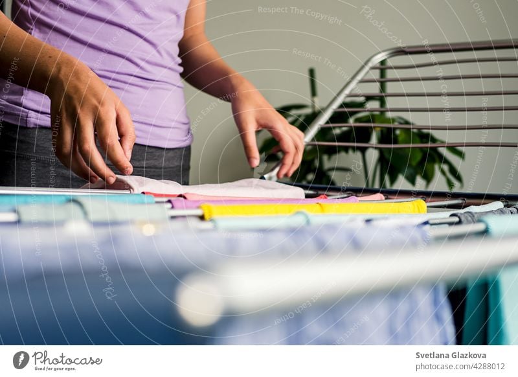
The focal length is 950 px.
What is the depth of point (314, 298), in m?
0.931
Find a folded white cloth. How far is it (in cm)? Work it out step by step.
Position in the image: (204, 189)
Edge pixels: (81, 187), (303, 191)
Apparent span = √((303 − 81)² + (191 − 187)²) = 222 px
Real span ≈ 30.5 cm
Depth = focal length × real span ÷ apparent span = 950 × 30.5 ÷ 222 = 130.5 cm
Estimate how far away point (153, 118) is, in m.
1.497
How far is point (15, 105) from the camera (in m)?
1.406
